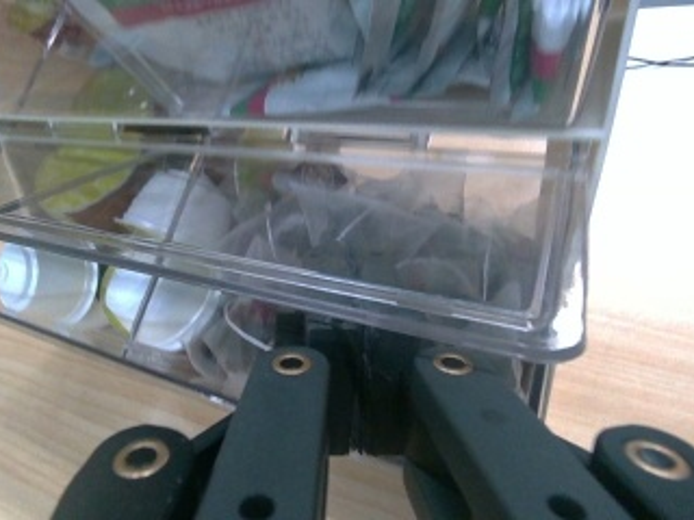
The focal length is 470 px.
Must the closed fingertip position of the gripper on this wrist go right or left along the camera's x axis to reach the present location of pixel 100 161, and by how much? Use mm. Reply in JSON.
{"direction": "left", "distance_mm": 115}

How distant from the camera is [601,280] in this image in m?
0.254

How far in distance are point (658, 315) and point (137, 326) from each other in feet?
0.767

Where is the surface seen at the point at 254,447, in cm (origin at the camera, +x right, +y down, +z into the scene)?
(-1.1, 2.2, 5.4)

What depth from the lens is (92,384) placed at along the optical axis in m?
0.246

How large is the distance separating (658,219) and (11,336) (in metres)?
0.395

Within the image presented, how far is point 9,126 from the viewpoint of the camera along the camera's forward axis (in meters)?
0.220

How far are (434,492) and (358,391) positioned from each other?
2.1cm

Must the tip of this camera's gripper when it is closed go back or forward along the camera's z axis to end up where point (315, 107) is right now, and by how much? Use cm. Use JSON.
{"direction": "forward", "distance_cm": 3.4}

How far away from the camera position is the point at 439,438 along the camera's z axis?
0.210 feet

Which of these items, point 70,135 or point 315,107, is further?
point 70,135

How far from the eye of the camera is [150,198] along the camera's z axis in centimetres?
19.7

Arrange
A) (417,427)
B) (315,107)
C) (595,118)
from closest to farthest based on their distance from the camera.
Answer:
(417,427) < (595,118) < (315,107)

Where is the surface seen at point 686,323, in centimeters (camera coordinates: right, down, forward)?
(15.3, 2.9, 22.8)

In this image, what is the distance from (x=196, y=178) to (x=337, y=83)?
90mm

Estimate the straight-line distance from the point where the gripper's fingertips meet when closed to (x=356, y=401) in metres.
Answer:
0.035

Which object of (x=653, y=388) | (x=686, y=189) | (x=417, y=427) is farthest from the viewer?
(x=686, y=189)

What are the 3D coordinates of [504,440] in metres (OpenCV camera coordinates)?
(0.018, 0.021, 0.057)

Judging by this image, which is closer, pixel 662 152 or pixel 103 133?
pixel 103 133

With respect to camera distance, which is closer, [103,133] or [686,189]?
[103,133]

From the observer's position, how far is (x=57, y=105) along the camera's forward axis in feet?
0.651

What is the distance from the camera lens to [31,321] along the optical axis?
177mm

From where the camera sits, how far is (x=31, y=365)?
263 millimetres

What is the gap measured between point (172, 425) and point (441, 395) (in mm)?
194

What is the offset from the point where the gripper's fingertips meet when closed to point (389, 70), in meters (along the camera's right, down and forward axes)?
(0.013, -0.059, 0.020)

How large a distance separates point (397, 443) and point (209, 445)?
0.111 feet

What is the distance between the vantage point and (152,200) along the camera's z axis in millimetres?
195
